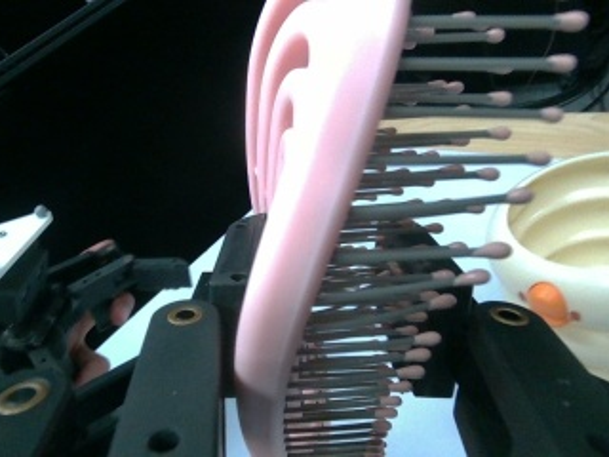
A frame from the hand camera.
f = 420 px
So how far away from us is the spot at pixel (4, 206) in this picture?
Approx. 927 mm
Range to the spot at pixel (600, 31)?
Approx. 1390 mm
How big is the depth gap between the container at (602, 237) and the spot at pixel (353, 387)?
Approx. 173 mm
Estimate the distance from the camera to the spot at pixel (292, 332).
Approx. 60 mm
